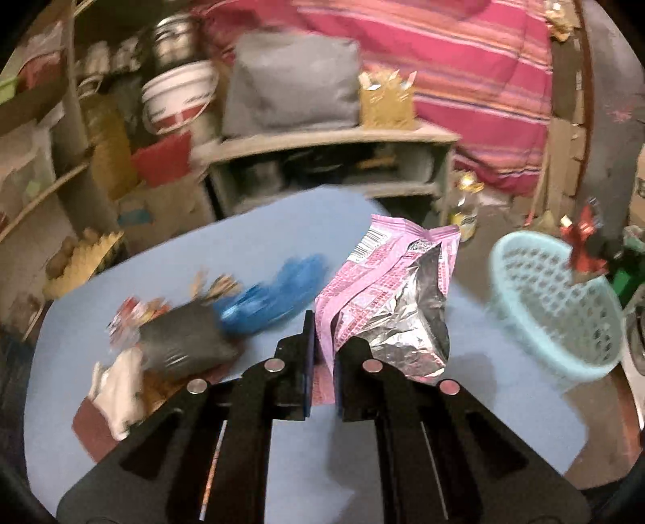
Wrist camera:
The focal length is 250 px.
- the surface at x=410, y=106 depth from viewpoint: 58 cm.
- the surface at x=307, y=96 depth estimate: 62 cm.
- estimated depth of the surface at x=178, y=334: 17 cm.
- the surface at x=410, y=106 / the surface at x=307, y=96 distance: 30 cm.
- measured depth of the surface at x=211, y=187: 70 cm.
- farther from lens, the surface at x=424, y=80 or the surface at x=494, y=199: The surface at x=494, y=199.
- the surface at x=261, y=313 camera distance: 22 cm.
